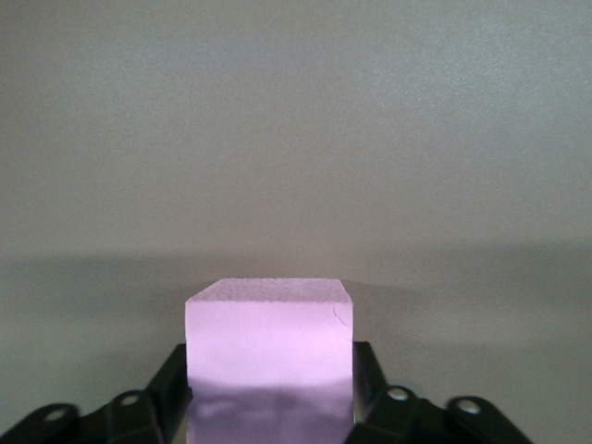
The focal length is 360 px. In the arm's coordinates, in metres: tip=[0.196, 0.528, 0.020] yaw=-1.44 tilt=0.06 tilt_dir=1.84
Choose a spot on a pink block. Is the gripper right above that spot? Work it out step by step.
Pink block: at (270, 339)
Spot straight below the gripper: (274, 353)
Gap right in the image: about 0.003 m
Gap up in the image: about 0.024 m
Image right, in the arm's axes = (cos(yaw), sin(yaw)) = (cos(-1.44), sin(-1.44)) = (0.130, -0.991)
Image up, in the arm's axes = (-sin(yaw), cos(yaw)) = (0.991, 0.130)
Move = gap right * image right + gap up * image up = 0.003 * (0.130, -0.991) + 0.024 * (0.991, 0.130) = (0.024, 0.000) m
Goal = tip + move = (0.196, 0.528) + (0.024, 0.000) = (0.220, 0.528) m
Length of the move = sqrt(0.024^2 + 0.000^2) = 0.024 m
Lined up (within 0.02 m)? 0.024 >= 0.02, so no
